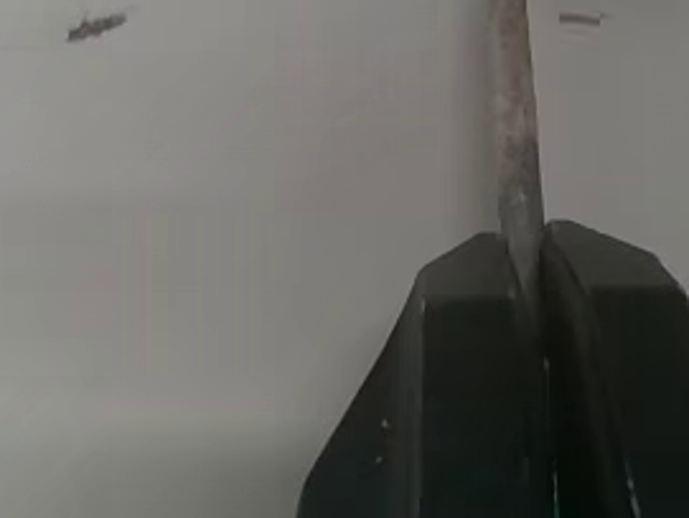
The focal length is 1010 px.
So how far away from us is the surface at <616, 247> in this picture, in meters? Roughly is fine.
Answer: ~0.08 m.
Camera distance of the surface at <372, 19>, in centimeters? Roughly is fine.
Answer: ~12 cm.
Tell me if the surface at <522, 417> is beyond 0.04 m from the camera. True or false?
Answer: True.
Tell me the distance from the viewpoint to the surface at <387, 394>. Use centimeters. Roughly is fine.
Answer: ~7 cm.
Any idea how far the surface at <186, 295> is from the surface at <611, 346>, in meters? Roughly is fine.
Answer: ~0.05 m.
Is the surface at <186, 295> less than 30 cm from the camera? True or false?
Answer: True.
